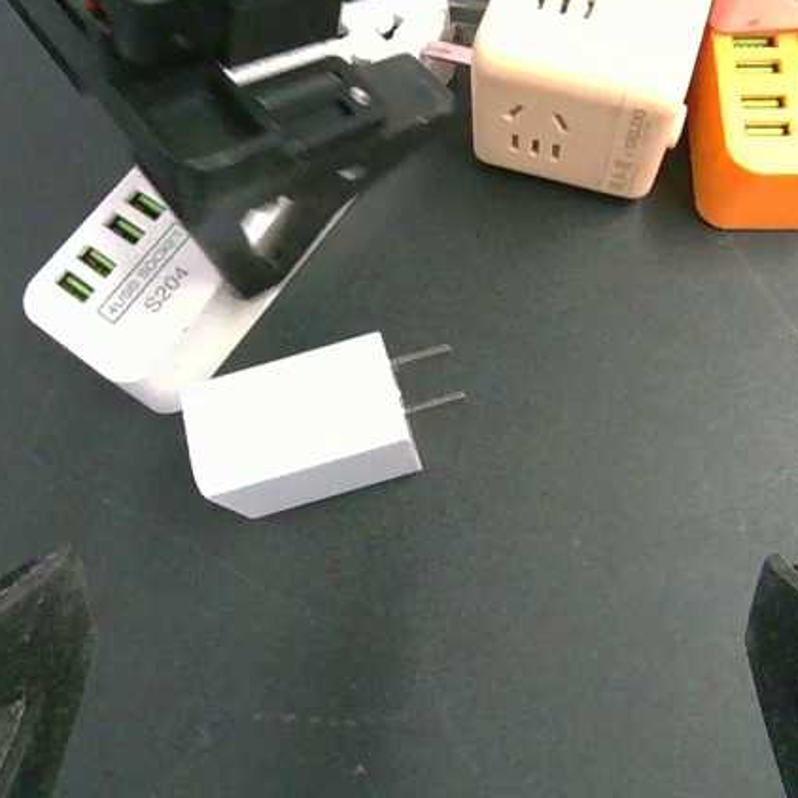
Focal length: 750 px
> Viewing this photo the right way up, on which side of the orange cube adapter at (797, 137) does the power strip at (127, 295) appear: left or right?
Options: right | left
left
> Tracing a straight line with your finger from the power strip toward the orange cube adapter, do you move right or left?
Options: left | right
right
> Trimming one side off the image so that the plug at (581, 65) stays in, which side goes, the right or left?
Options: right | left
left
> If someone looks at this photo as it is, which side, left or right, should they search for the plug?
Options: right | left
right
